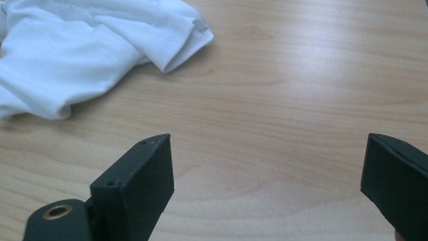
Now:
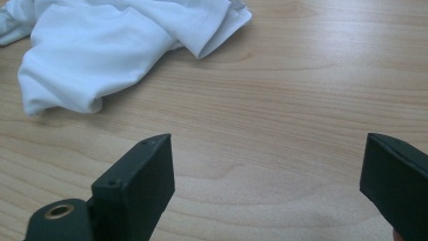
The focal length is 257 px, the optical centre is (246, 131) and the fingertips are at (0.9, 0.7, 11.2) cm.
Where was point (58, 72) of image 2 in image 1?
[28, 80]
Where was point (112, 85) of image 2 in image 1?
[81, 94]
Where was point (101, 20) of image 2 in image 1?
[73, 35]
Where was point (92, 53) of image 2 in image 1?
[62, 65]
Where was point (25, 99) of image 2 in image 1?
out of view
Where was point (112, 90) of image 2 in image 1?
[81, 99]
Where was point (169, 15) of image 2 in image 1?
[138, 33]
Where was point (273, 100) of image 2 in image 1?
[230, 111]
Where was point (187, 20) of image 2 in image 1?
[154, 38]
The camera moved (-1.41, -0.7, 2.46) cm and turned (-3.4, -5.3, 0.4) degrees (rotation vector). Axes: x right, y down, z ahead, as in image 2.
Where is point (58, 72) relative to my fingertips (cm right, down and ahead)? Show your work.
Match in image 1: (28, 80)
Lens distortion: small
Without the rotation = (28, 80) rotated by (3.4, 5.3, -0.4) degrees = (63, 69)
Parallax in x = 63 - 58 = 5 px, too small to triangulate
Depth by eye ≈ 18.2 cm
Right of the camera ≈ -13.5 cm
Down from the camera ≈ -4.2 cm
From the fingertips = (right, down, depth) - fingertips = (-13.5, -4.2, 18.2) - (0.9, 0.7, 11.2) = (-14.4, -4.9, 7.0) cm
Between the fingers? no
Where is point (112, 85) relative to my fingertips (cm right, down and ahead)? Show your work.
Match in image 1: (81, 94)
Lens distortion: small
Without the rotation = (81, 94) rotated by (3.4, 5.3, -0.4) degrees = (111, 82)
Parallax in y = 82 - 85 = -3 px, too small to triangulate
Depth by eye ≈ 18.3 cm
Right of the camera = (x - centre x) × depth / focal length = (112 - 246) × 18.3 / 257 = -9.5 cm
Down from the camera = (y - centre y) × depth / focal length = (85 - 131) × 18.3 / 257 = -3.3 cm
From the fingertips = (right, down, depth) - fingertips = (-9.5, -3.3, 18.3) - (0.9, 0.7, 11.2) = (-10.4, -4.0, 7.1) cm
Between the fingers? no
